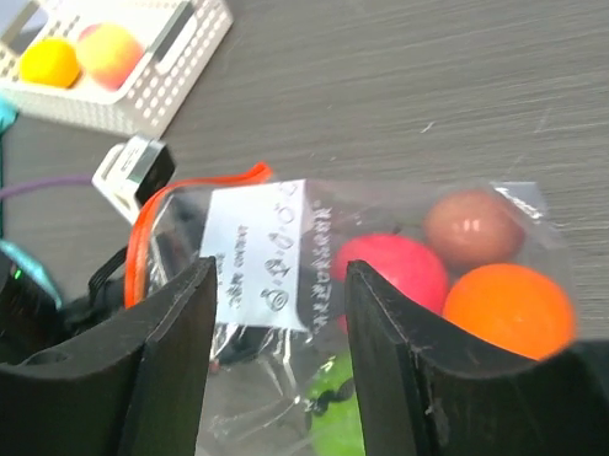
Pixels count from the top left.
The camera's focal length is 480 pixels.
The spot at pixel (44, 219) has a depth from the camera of 54.0 cm.
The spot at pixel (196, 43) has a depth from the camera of 54.0 cm.
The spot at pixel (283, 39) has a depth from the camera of 55.0 cm.
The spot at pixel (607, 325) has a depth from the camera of 31.9 cm.
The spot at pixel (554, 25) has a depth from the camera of 43.9 cm.
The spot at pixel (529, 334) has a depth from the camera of 27.3 cm.
